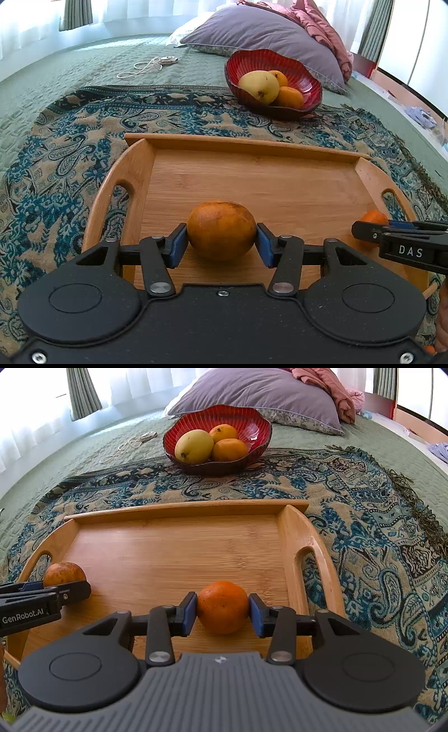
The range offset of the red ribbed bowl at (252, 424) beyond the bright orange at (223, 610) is 25.6 cm.
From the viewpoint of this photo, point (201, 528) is 24.8 cm away.
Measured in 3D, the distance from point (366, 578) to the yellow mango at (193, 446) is 32.8 cm.
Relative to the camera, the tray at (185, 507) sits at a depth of 25.5 cm.
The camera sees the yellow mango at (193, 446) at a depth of 33.5 cm.
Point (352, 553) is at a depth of 19.7 cm.
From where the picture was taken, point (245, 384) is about 58.9 cm away.
